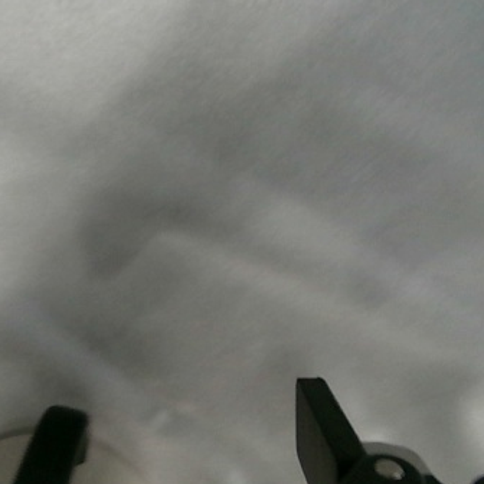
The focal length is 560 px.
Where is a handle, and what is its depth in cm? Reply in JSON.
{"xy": [42, 463], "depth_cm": 20.6}
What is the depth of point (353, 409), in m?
0.202
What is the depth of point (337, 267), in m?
0.182
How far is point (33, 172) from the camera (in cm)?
18.3
